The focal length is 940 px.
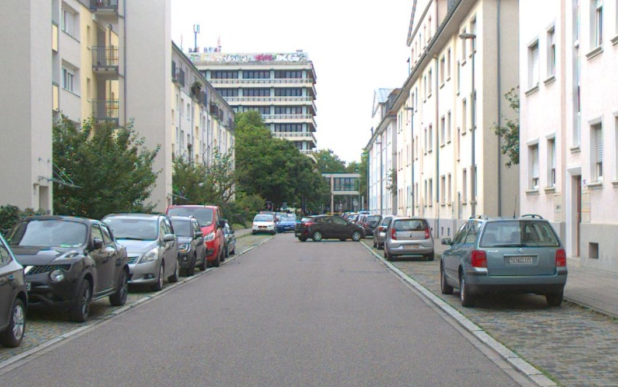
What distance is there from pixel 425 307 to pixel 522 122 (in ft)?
55.6

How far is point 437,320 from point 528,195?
17518 mm

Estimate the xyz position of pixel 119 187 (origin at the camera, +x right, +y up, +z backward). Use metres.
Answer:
(-7.55, 0.20, -37.99)

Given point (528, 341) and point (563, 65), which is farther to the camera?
point (563, 65)

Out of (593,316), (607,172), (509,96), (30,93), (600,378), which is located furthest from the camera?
(509,96)

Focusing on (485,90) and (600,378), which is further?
(485,90)

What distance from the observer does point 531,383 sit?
858cm

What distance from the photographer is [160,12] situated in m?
53.2

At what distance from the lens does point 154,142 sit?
53029 mm

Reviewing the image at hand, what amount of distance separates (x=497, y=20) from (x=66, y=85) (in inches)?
902

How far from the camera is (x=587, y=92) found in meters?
23.5

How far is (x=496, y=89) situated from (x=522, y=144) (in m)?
7.25

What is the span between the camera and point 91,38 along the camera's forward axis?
53.1 meters

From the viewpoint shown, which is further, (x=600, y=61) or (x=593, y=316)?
(x=600, y=61)

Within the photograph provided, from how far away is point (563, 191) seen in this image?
26.2 m

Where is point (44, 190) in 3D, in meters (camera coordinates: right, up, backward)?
(-8.45, 0.07, -30.62)

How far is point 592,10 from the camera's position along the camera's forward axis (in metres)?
23.5

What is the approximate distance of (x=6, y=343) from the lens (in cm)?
1180

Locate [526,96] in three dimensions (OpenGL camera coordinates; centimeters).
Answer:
(716, 303, -3079)

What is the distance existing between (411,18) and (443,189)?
1733 cm

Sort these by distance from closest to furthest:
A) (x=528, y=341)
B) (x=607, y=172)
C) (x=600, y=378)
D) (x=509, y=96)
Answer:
(x=600, y=378), (x=528, y=341), (x=607, y=172), (x=509, y=96)

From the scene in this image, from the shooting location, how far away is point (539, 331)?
12.3 m

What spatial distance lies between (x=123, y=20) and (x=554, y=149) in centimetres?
3251
